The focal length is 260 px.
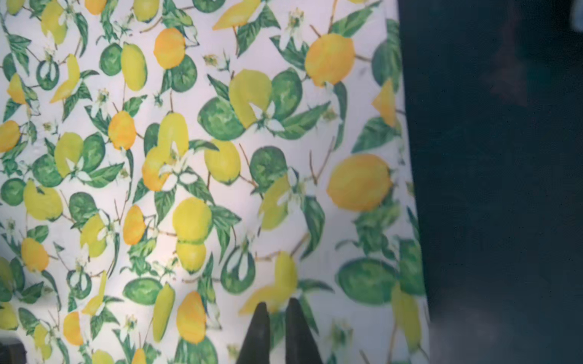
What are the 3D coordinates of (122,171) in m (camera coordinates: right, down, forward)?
(-0.103, -0.006, 0.147)

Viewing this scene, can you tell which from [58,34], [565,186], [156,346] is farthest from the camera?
[58,34]

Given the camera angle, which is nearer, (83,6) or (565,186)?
(565,186)

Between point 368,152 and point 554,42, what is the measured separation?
2.95 inches

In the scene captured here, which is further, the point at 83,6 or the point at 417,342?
the point at 83,6

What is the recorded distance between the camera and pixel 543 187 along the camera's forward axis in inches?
4.19

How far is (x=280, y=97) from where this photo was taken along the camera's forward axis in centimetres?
12.3

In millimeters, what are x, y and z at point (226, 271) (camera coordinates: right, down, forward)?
(-33, 41, 125)

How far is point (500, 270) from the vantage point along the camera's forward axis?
0.110 meters

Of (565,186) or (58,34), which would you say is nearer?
(565,186)

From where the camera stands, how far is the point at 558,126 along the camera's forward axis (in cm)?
10.5

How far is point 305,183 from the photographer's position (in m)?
0.121

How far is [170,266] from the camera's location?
13.4 cm

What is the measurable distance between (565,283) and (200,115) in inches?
6.63

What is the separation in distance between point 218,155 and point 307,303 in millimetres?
79

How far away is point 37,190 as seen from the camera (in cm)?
16.3

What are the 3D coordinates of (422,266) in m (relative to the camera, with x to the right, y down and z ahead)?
(0.055, 0.034, 0.116)

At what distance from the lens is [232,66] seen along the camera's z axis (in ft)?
0.421

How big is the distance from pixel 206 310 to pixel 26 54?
210 mm

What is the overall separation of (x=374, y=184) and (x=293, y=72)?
61mm

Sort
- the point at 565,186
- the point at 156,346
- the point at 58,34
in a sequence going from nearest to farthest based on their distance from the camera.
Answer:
the point at 565,186 → the point at 156,346 → the point at 58,34

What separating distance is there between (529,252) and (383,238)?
5.3cm

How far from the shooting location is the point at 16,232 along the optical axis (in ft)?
0.541
